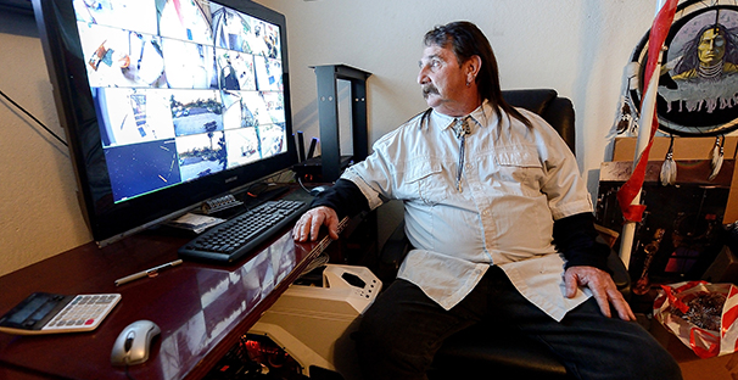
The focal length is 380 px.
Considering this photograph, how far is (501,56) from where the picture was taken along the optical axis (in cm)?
177

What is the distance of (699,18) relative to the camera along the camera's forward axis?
1602mm

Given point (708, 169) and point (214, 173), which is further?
point (708, 169)

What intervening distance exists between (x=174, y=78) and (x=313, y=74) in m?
1.04

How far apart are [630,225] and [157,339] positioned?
1.62 m

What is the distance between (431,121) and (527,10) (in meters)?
0.77

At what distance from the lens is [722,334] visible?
1208mm

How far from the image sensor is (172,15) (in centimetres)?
101

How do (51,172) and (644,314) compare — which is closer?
(51,172)

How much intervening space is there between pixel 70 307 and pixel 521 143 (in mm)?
1238

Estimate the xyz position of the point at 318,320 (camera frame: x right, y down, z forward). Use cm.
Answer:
(-13, 34, 97)

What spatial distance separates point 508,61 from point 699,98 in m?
0.77

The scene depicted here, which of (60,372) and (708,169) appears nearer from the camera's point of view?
(60,372)

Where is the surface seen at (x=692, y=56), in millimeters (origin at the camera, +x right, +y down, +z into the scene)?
(1311, -537, 1627)

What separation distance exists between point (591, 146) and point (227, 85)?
1582 millimetres

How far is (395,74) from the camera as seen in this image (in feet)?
6.21

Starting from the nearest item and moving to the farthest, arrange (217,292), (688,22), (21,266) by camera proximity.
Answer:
(217,292), (21,266), (688,22)

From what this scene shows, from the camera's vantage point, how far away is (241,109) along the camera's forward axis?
129 centimetres

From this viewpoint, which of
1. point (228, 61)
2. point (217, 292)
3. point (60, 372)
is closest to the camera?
point (60, 372)

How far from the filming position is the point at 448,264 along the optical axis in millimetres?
1146

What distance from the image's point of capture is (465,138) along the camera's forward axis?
1.28 m

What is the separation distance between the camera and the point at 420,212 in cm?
128

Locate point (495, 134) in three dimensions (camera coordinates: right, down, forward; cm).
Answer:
(41, -18, 127)
